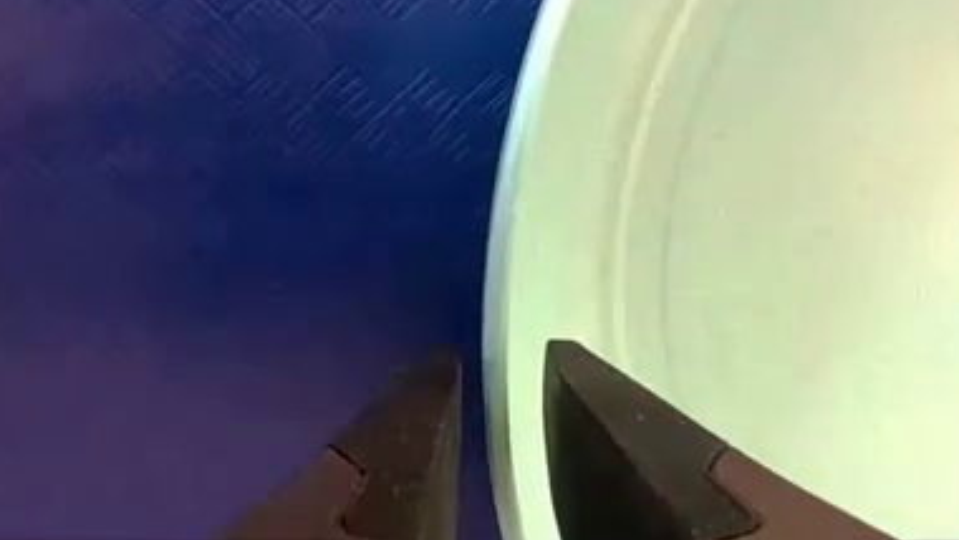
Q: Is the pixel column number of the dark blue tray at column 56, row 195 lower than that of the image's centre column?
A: Yes.
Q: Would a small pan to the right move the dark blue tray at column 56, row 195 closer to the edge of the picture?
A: Yes.
